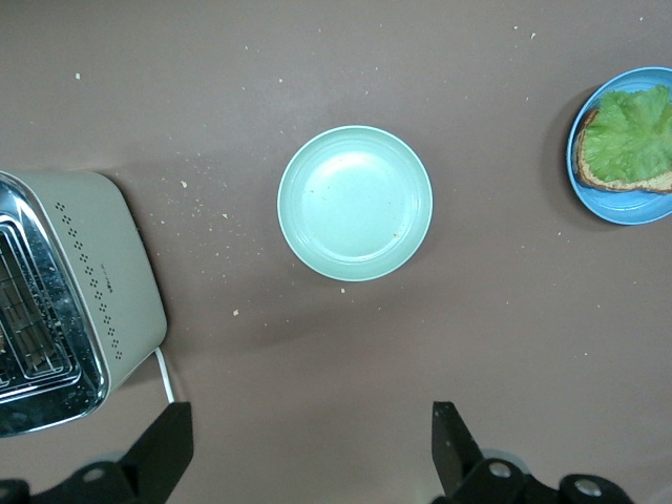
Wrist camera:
From the tips of the fingers, how far forward along the approach axis is the blue plate at (355, 189)?
A. 38 cm B. 54 cm
A
How far ahead of your fingertips is the toaster at (82, 317), counting only the way the gripper faces?
A. 21 cm B. 13 cm
A
Say whether the arm needs to shift left or right to align with the blue plate at (355, 189).
A. left B. right
B
How far should the hand move laterally to line up with the toaster at (82, 317)?
A. right by 23 cm B. left by 23 cm
B
